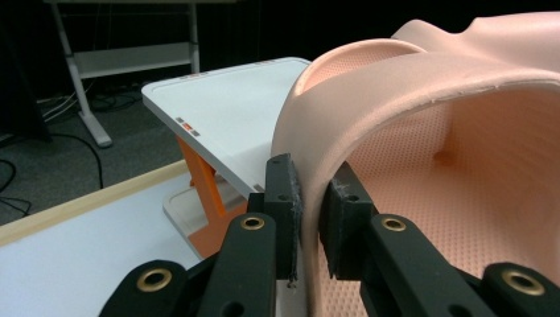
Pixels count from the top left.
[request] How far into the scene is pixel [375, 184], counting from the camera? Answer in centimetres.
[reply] 18.9
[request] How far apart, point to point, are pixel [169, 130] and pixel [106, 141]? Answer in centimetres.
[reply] 35.7
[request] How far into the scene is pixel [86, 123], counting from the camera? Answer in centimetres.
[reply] 167.6
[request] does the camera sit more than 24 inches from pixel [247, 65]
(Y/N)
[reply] N
